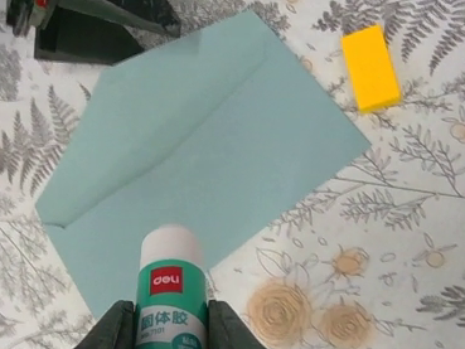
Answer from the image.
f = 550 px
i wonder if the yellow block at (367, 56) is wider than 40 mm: No
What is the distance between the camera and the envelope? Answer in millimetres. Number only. 381
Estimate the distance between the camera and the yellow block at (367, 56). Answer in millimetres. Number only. 334
